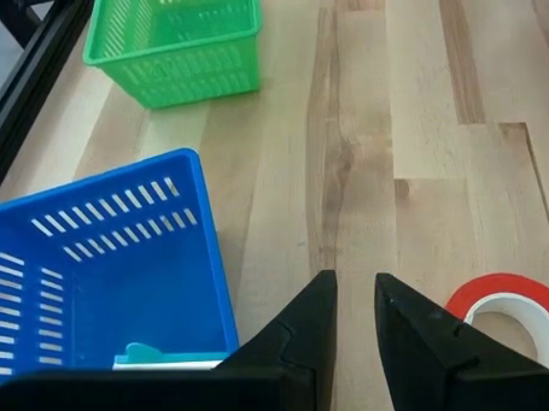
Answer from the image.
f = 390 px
Would you agree or disagree that, from the camera's view, the red tape roll is not on the gripper's left?
=> agree
Would a small move of the gripper to the camera's right take it farther from the red tape roll?
=> no
